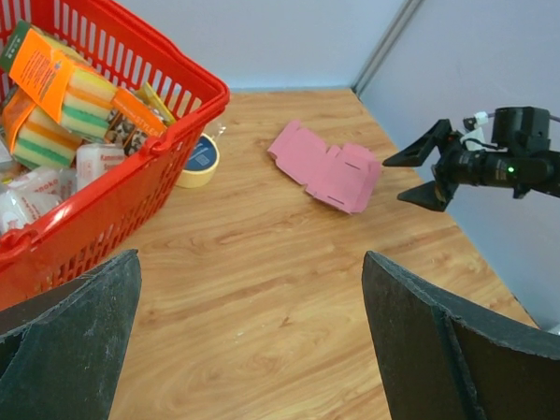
1. delta depth the spot at pixel [427, 126] vs the spot at pixel [67, 126]?
a: 269mm
b: 539mm
b
2. What's the depth to the spot at pixel [365, 81]?
a: 2204mm
b: 1565mm
c: 1112mm
c
3. nearer the camera? the spot at pixel [175, 77] or the spot at pixel [340, 101]
a: the spot at pixel [175, 77]
b: the spot at pixel [340, 101]
a
4. Find the depth of the spot at pixel [386, 200].
a: 475mm
b: 864mm
c: 261mm
b
5. how far the spot at pixel [369, 108] from the spot at pixel [365, 81]
a: 45mm
b: 72mm
b
6. Range to the spot at pixel [369, 108]?
a: 1134mm
b: 4591mm
c: 2880mm
d: 1807mm
a
